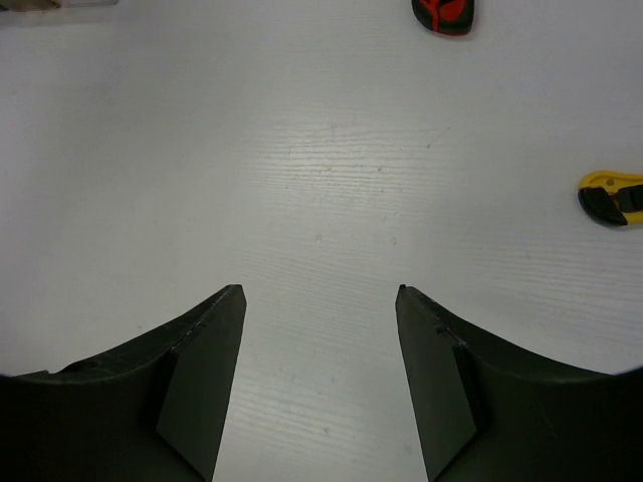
fingertips to the yellow utility knife @ <610, 196>, forward component along the gripper's pointing direction only?
3.2 inches
From fingertips to the red-and-black utility knife @ <449, 17>, what's the distance?
8.4 inches
What lateral offset separates the yellow utility knife @ <610, 196> from the gripper's fingertips?
6.4 inches to the right
